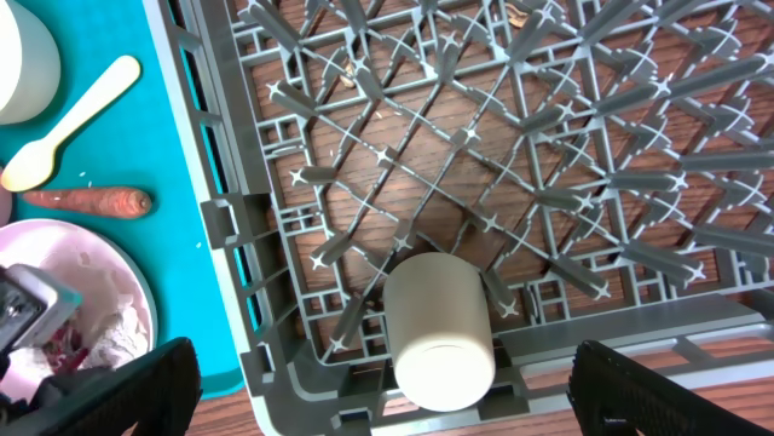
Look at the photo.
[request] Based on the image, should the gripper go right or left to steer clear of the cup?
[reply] left
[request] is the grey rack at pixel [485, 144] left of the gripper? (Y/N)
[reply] N
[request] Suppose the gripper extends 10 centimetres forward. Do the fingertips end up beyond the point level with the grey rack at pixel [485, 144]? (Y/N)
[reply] N
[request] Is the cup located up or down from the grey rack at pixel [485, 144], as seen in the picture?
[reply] down
